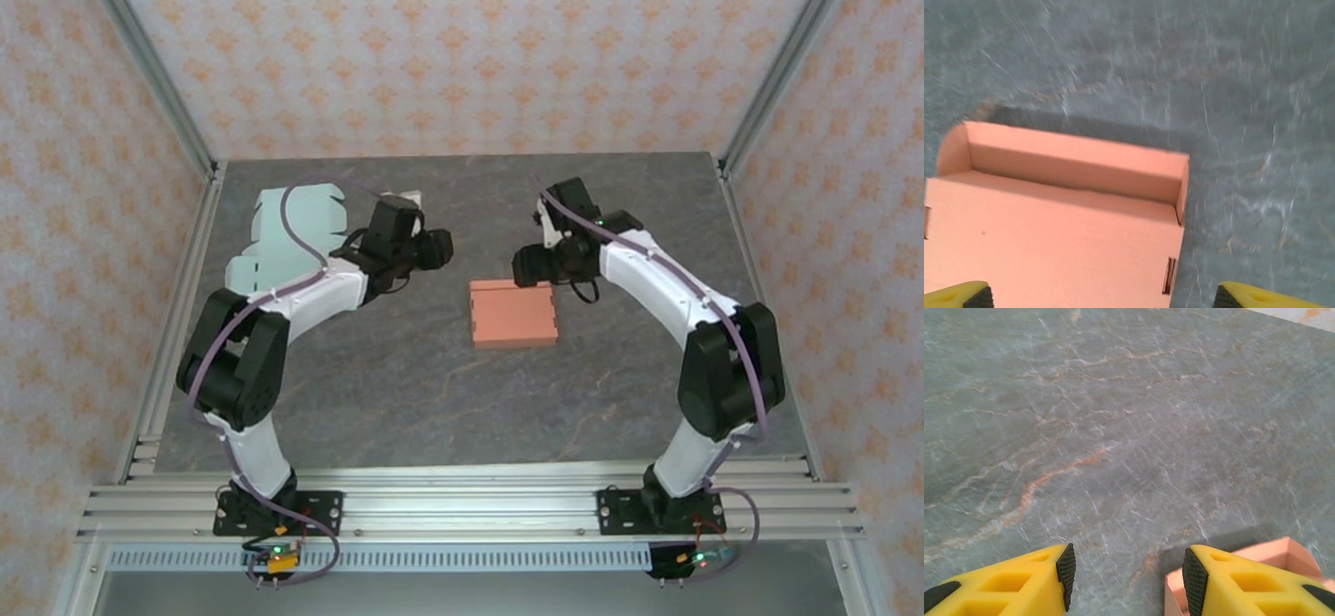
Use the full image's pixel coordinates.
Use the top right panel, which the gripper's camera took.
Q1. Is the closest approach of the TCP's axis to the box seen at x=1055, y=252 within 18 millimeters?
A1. no

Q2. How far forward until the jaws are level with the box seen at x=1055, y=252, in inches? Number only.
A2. 2.6

